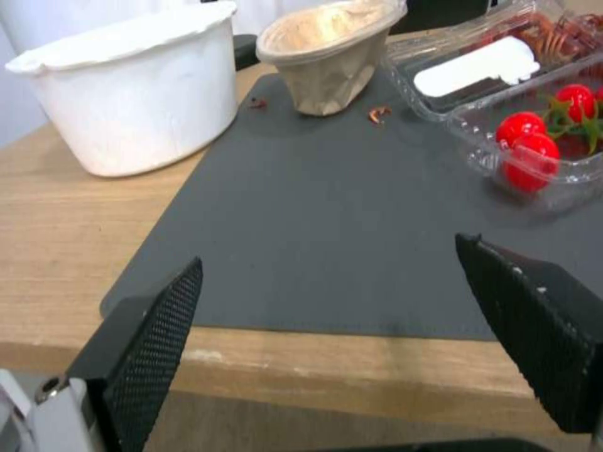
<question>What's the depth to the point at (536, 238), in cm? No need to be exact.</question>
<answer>Close to 17 cm.</answer>
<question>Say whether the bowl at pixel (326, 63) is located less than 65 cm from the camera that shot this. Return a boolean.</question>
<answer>true</answer>
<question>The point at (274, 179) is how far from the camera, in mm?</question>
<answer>It's about 265 mm away.</answer>
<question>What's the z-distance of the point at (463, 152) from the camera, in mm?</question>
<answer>248 mm.</answer>
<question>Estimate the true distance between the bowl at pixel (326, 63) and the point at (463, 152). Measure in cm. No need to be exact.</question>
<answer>Close to 13 cm.</answer>
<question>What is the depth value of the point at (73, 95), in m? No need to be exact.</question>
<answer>About 0.26 m.</answer>
